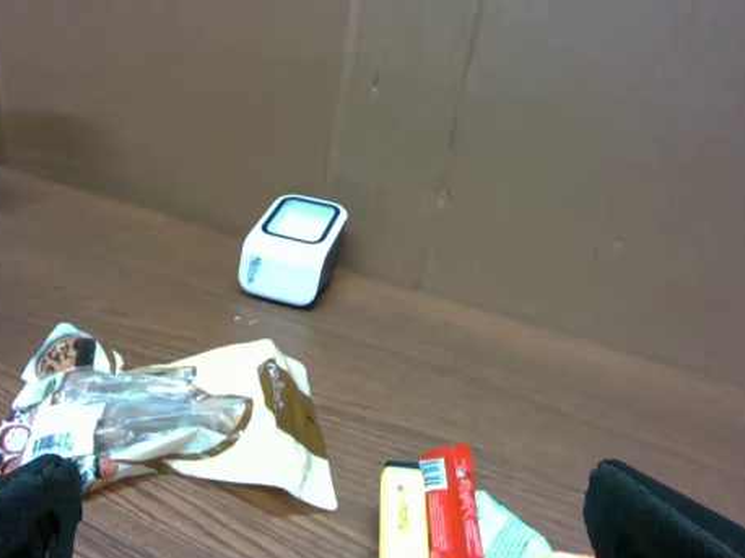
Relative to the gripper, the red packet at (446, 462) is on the right.
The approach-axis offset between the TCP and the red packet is 182 millimeters.
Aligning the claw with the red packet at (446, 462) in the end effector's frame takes 68 millimeters to the right and 162 millimeters down.
